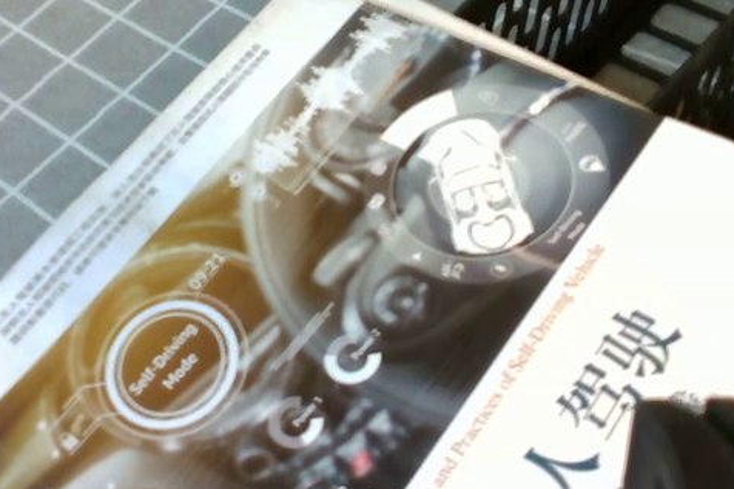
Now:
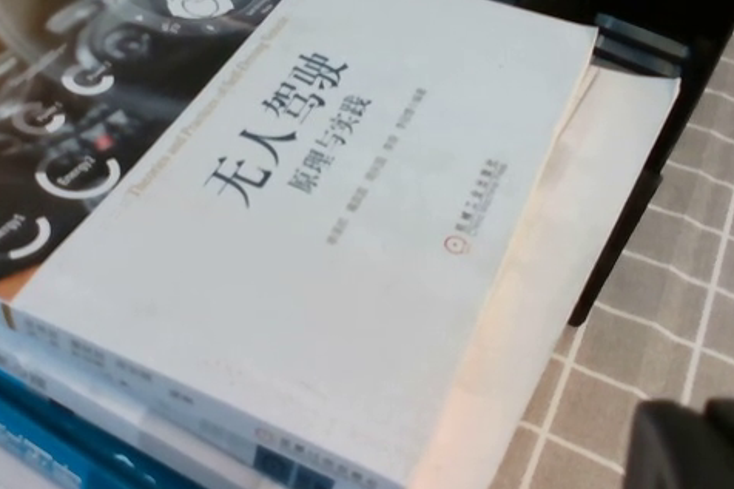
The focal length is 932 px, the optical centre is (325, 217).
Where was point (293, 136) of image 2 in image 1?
[595, 462]
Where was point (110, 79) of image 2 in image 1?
[376, 358]
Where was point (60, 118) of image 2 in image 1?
[318, 421]
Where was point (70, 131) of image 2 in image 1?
[326, 445]
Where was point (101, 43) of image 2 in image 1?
[370, 301]
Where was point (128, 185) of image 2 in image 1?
out of view
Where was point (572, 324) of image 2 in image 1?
out of view
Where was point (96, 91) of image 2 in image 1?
[359, 378]
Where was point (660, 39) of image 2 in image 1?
out of view
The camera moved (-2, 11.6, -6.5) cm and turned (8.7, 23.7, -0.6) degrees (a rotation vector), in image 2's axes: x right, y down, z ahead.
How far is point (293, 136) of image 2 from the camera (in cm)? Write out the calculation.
Match in image 1: (595, 462)
Lens distortion: small
Corrected for the turn = (595, 462) rotated by (-8.7, -23.7, 0.6) degrees = (201, 613)
Shift in y = 613 - 136 = 477 px
Pixels from centre = 613 - 217 = 396 px
Depth = (focal length * move down - pixels from centre * move ahead) / shift = (932 * 11.6 - 396 * (-6.5)) / 477 = (10811.2 - (-2574)) / 477 = 13385.2 / 477 = 28.1 cm
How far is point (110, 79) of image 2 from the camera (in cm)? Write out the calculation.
Match in image 1: (376, 358)
Lens distortion: small
Corrected for the turn = (376, 358) rotated by (-8.7, -23.7, 0.6) degrees = (-34, 523)
Shift in y = 523 - 79 = 444 px
Pixels from centre = 523 - 217 = 306 px
Depth = (focal length * move down - pixels from centre * move ahead) / shift = (932 * 11.6 - 306 * (-6.5)) / 444 = (10811.2 - (-1989)) / 444 = 12800.2 / 444 = 28.8 cm
